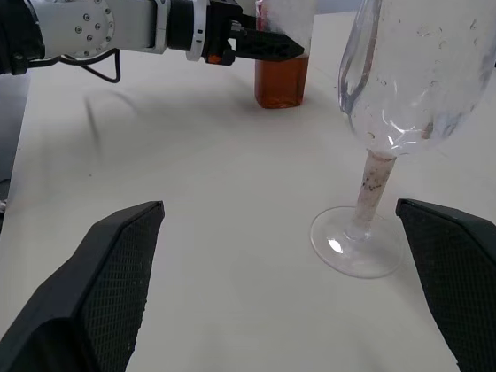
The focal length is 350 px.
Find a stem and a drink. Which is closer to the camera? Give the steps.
Stem: pixel (379, 165), depth ~ 19.2 cm
Drink: pixel (279, 81), depth ~ 38.9 cm
Depths: 19.2 < 38.9
Closer: stem
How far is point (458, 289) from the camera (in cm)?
7.5
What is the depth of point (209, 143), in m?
0.347
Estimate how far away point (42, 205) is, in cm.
27.6
